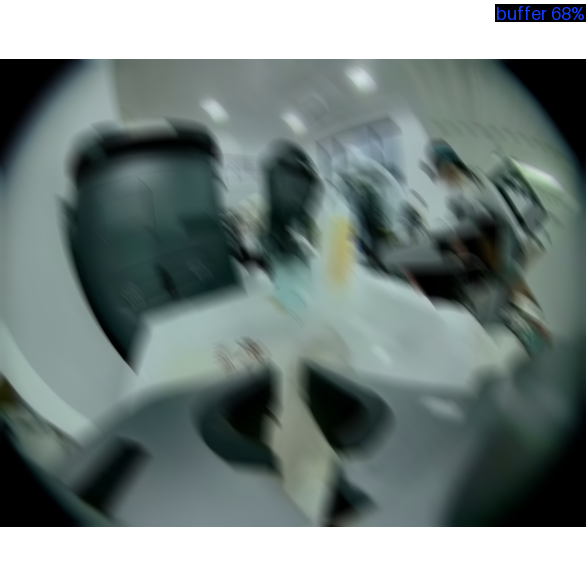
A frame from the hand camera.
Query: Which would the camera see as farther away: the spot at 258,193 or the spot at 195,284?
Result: The spot at 258,193.
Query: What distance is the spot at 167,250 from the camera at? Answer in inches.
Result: 12.6 inches.
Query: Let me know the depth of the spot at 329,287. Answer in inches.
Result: 16.0 inches.
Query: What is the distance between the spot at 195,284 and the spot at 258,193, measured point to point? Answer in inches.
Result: 243.1 inches.
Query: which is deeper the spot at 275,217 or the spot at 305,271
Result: The spot at 275,217.
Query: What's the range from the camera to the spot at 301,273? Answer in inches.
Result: 13.1 inches.
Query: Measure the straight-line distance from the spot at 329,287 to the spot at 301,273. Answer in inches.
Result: 4.7 inches.
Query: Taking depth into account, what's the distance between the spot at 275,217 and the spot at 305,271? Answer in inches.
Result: 22.1 inches.
